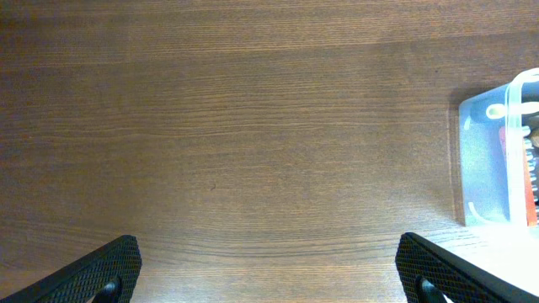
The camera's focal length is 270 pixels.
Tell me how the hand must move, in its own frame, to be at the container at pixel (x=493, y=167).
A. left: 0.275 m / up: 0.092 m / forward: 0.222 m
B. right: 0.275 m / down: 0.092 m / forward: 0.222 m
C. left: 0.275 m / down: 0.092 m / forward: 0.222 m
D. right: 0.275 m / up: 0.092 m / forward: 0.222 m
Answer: B
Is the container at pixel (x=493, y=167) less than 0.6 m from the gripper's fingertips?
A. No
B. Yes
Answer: B
